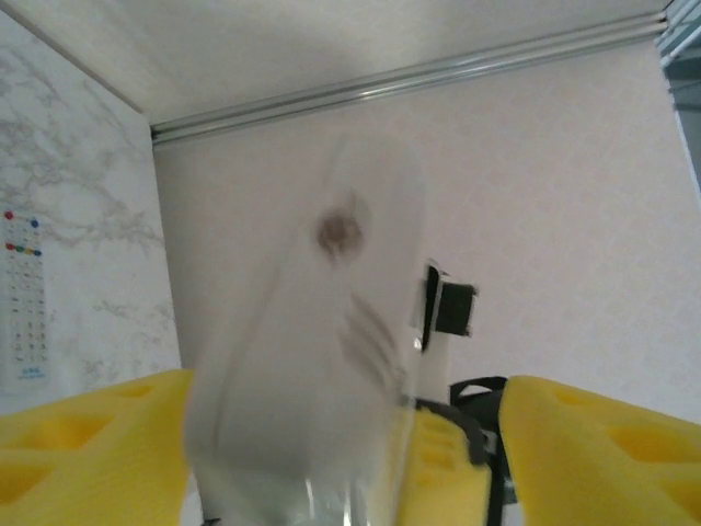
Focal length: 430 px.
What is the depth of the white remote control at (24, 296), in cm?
43.0
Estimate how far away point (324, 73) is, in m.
0.760
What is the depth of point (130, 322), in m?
0.613
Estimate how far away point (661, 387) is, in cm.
71.7
